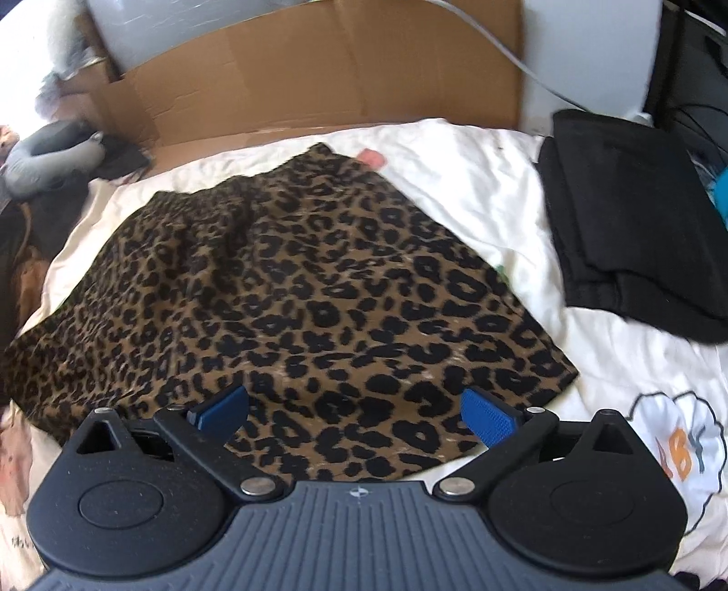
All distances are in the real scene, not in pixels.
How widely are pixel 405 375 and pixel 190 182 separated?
1.480 ft

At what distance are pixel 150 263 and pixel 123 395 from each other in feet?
0.497

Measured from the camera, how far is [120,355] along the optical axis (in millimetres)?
295

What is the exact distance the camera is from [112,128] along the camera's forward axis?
22.60 inches

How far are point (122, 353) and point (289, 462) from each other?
0.227 meters

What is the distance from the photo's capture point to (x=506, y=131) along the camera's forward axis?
0.389m

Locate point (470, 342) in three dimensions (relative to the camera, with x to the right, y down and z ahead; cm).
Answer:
(8.2, 2.6, 24.3)

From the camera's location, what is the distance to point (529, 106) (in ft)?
1.222

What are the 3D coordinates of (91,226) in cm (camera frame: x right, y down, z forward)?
(-50.1, -15.0, 46.6)

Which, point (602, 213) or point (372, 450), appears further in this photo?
point (602, 213)

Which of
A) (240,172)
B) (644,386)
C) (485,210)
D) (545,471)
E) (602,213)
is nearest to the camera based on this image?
(545,471)

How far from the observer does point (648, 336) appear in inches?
8.67

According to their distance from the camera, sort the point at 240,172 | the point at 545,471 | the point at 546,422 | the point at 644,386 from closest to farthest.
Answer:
the point at 545,471 → the point at 546,422 → the point at 644,386 → the point at 240,172

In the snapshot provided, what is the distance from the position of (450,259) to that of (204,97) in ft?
1.897

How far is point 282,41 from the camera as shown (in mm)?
388

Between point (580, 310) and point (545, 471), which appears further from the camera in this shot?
point (580, 310)

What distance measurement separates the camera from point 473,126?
16.89 inches

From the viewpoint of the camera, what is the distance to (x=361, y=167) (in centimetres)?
35.9

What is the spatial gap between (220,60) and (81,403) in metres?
0.575

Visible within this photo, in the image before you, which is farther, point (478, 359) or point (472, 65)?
point (472, 65)

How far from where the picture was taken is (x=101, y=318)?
0.334 m

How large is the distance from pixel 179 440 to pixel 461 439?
19.5cm

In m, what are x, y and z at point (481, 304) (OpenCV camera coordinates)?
(0.096, -0.002, 0.257)
